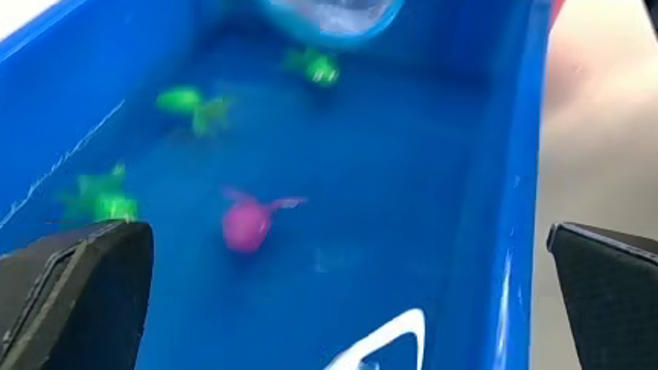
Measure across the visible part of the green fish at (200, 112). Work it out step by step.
Physical span ≈ 3.7 cm
Endpoints: (156, 99), (227, 121)
Span in pixels = sqrt((227 - 156)^2 + (121 - 99)^2) = 74 px
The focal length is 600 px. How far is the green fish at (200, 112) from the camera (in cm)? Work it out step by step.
Distance = focal length * physical span / span in pixels = 600 * 3.7 / 74 = 30.0 cm
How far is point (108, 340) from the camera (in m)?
0.076
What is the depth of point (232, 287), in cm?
22.5
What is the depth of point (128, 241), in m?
0.085
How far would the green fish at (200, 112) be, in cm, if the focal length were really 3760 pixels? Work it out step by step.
Distance = focal length * physical span / span in pixels = 3760 * 3.7 / 74 = 188.0 cm
